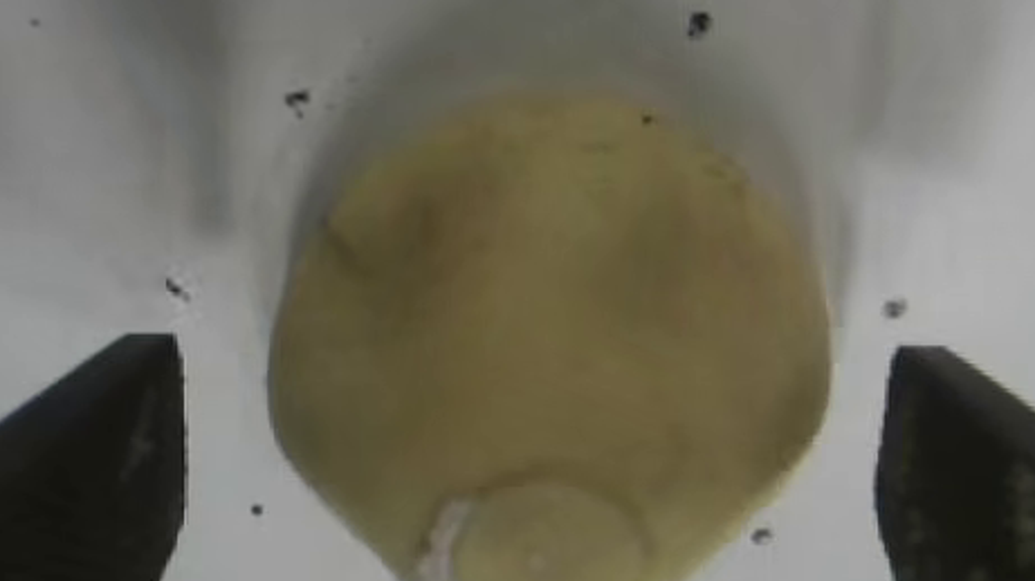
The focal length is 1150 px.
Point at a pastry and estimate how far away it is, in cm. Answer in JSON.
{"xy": [548, 375], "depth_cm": 10.6}
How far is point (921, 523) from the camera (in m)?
0.111
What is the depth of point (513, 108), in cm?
12.8
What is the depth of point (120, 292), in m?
0.143
